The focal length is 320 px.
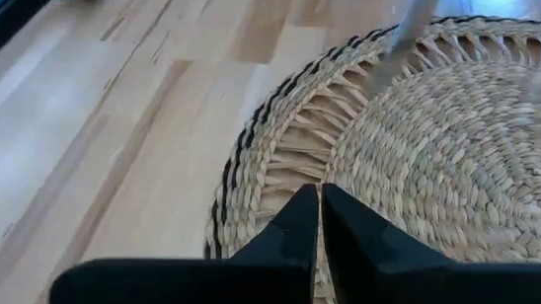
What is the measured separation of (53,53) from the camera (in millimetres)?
297

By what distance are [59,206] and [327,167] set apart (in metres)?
0.177

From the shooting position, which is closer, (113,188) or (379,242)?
(379,242)

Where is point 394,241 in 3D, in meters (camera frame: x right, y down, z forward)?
(0.026, 0.019, 0.066)

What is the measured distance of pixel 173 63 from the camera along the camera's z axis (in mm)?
279

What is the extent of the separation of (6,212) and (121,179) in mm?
74

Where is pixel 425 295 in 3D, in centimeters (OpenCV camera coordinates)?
(1.9, 1.8, 3.8)

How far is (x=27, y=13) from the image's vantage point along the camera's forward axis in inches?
12.79

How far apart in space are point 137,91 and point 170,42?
0.199 ft

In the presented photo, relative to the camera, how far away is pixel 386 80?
0.799ft

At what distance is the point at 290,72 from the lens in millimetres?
261

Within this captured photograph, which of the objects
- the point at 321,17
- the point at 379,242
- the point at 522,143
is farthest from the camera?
the point at 321,17

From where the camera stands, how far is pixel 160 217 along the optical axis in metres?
0.204

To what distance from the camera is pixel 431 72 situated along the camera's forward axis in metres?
0.242

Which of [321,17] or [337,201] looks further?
[321,17]

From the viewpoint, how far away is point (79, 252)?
7.68 inches

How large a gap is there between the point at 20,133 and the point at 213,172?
0.517 ft

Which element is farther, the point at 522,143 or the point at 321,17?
the point at 321,17

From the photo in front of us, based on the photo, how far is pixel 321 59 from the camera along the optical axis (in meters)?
0.265

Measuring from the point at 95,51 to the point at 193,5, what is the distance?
0.103m

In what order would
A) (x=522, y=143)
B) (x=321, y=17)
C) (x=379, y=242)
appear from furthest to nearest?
1. (x=321, y=17)
2. (x=522, y=143)
3. (x=379, y=242)

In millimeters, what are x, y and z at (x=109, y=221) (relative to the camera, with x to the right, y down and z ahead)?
(-101, 44, 205)

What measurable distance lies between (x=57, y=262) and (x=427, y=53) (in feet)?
0.979
